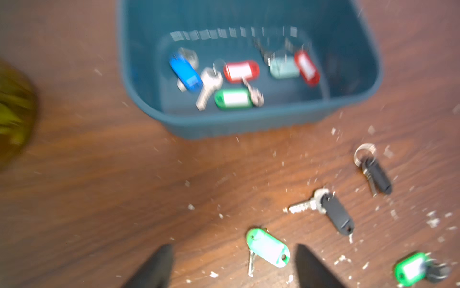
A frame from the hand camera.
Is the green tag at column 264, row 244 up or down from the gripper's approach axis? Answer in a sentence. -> To aim directly at the green tag at column 264, row 244, the end effector must shift, in its own frame, down.
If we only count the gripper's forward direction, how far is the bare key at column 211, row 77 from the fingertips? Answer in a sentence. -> In the pointing direction, the distance still to close between the jaws and the bare key at column 211, row 77 is 169 mm.
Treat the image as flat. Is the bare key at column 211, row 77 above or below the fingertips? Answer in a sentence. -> The bare key at column 211, row 77 appears above the fingertips in the image.
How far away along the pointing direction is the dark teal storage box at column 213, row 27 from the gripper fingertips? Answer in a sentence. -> For the fingertips to be even with the dark teal storage box, the arm must advance 210 mm.
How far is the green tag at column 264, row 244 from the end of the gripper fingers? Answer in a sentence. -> Distance from the claw tips to the green tag at column 264, row 244 is estimated at 87 mm.
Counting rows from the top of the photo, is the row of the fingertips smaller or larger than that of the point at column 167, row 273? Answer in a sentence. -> The row number is smaller for the fingertips.
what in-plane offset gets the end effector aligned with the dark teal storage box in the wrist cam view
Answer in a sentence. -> Aligning the claw with the dark teal storage box in the gripper's own frame takes 23 mm to the left and 134 mm up.
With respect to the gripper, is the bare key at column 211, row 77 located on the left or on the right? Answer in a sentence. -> With the gripper as reference, the bare key at column 211, row 77 sits to the left.
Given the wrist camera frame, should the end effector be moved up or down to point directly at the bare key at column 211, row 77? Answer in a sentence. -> To point right at the bare key at column 211, row 77, the image-frame shift for the gripper is up.
